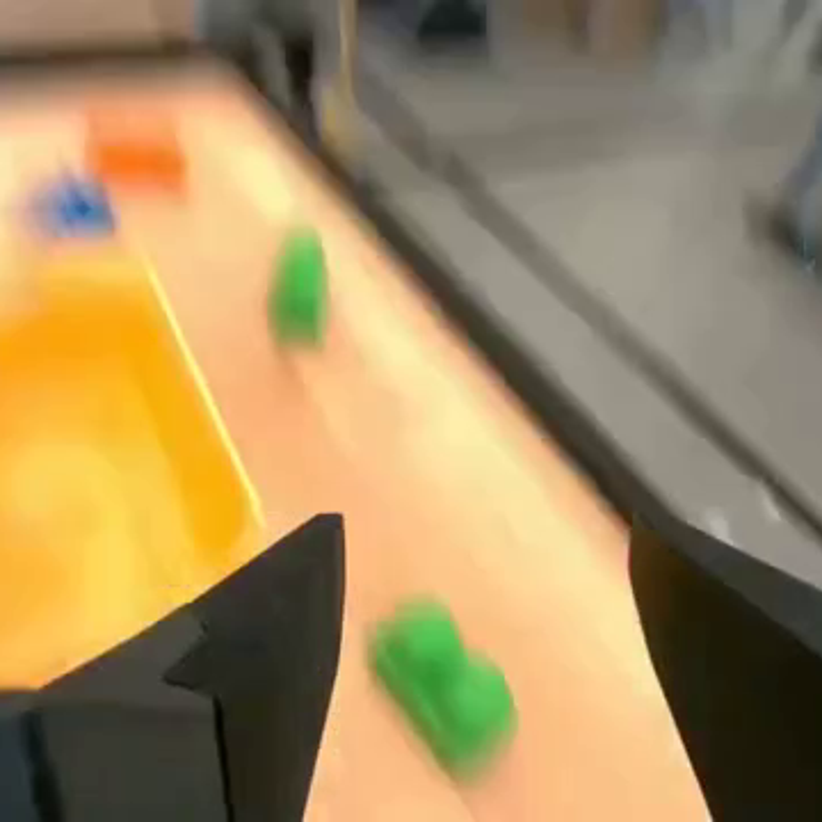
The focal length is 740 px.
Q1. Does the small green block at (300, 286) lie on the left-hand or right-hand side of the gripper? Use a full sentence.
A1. The side of the gripper that the small green block at (300, 286) is on is the left.

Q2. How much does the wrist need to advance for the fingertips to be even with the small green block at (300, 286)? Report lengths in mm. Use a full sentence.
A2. The axial distance from the jaws to the small green block at (300, 286) is 317 mm.

